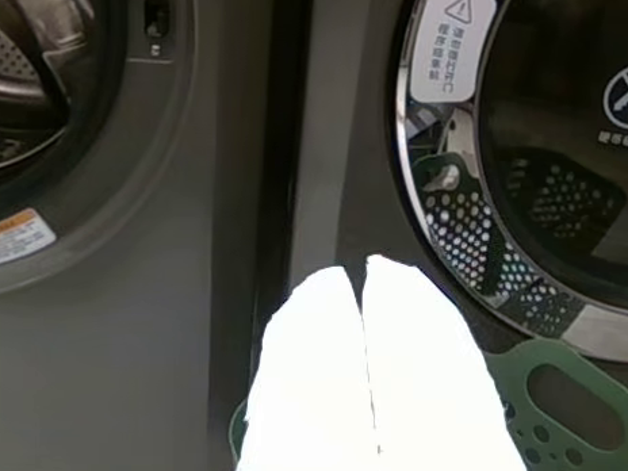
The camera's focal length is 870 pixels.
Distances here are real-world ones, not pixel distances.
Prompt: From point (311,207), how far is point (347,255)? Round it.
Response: ~2 inches.

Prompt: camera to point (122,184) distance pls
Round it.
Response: ~33 inches.

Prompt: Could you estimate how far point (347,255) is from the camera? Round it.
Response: ~32 inches.

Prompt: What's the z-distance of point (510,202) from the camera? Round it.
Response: ~31 inches.

